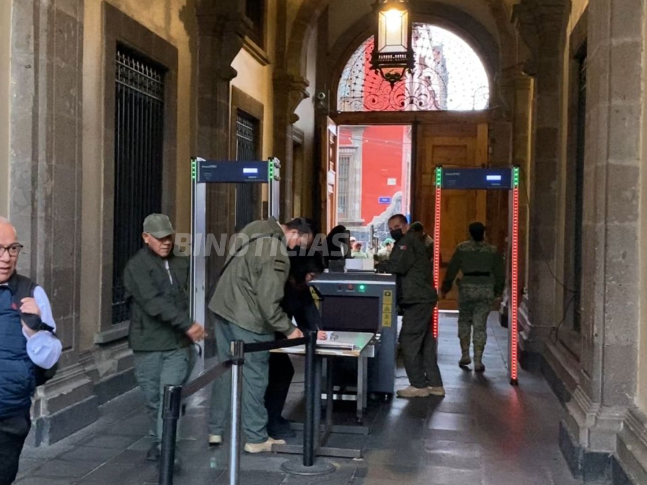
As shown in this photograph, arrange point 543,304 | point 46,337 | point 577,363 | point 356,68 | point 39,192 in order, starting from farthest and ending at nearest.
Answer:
point 356,68, point 543,304, point 577,363, point 39,192, point 46,337

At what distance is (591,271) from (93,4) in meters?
4.53

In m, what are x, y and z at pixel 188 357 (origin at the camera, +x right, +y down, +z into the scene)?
(-0.87, 0.74, 5.21)

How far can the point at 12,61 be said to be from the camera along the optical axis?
5.49 m

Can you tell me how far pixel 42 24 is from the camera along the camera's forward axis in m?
5.60

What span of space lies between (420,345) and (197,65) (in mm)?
4377

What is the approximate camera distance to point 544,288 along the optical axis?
365 inches

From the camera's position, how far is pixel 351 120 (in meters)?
16.6

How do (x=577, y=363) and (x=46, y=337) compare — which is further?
(x=577, y=363)

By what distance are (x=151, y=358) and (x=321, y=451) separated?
138 centimetres

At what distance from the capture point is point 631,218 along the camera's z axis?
508cm

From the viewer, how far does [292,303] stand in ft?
19.7

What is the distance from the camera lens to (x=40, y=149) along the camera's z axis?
560 centimetres

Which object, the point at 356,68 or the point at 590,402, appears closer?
the point at 590,402

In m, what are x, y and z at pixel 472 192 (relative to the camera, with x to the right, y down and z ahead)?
(2.93, -0.98, 16.15)

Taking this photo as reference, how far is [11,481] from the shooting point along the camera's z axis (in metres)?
3.21

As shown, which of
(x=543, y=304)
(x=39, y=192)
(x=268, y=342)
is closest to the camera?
(x=268, y=342)

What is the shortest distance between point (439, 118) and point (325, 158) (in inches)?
98.3

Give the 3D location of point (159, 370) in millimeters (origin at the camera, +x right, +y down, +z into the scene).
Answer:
(-1047, 818, 5112)

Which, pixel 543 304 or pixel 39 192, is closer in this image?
pixel 39 192

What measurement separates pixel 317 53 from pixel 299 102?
273 cm

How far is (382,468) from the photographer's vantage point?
5372mm

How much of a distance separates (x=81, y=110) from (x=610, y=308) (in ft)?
13.5
